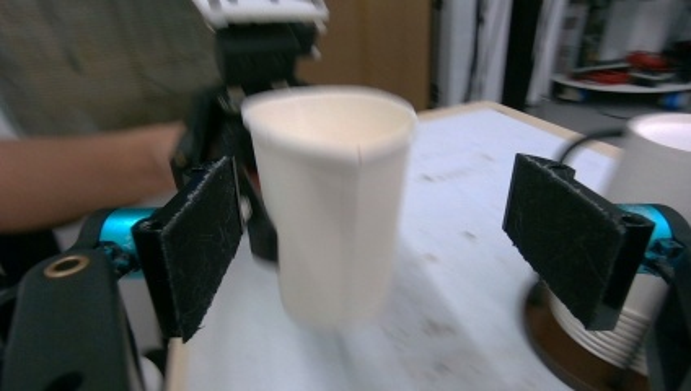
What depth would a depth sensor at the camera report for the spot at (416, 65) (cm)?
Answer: 203.6 cm
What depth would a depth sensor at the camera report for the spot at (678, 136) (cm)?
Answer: 16.2 cm
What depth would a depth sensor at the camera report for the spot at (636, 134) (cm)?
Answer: 17.1 cm
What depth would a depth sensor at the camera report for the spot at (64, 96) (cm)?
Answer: 185.0 cm
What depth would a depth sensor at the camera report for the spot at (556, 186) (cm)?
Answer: 8.7 cm
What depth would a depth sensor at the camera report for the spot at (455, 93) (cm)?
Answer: 206.7 cm
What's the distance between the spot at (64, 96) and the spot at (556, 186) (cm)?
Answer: 239.0 cm
